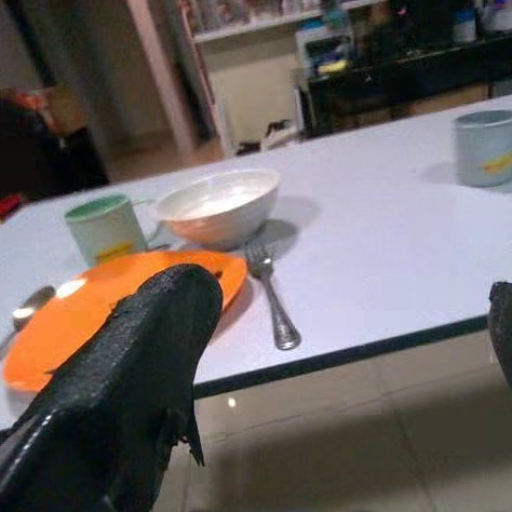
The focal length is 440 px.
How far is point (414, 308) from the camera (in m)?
0.367
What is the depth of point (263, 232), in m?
0.556
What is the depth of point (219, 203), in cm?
59.6
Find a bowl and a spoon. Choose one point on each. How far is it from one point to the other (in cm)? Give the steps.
Bowl: at (215, 220), depth ≈ 47.5 cm
Spoon: at (42, 296), depth ≈ 49.5 cm
Gap across the image ≈ 21.6 cm
Depth gap = 49.5 - 47.5 = 2.0 cm
Total distance = sqrt(gap across the image^2 + depth gap^2) = sqrt(21.6^2 + 2.0^2) = 21.7 cm
